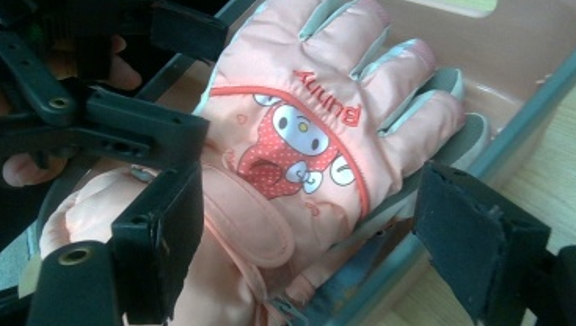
please estimate depth for pixel x=346, y=5 -> Around 16.7 cm
Distance of pixel x=415, y=85 from the lens? -> Around 16.2 cm
In terms of distance from the camera, does pixel x=266, y=148 exceed pixel x=481, y=50? Reply YES or NO. -> NO
From where this photo was taken, how far away is pixel x=242, y=137? -> Around 13.8 cm
How far back from the lens is pixel x=72, y=85? -> Around 11.7 cm
What is the depth value of pixel x=557, y=232? -> Around 17.1 cm
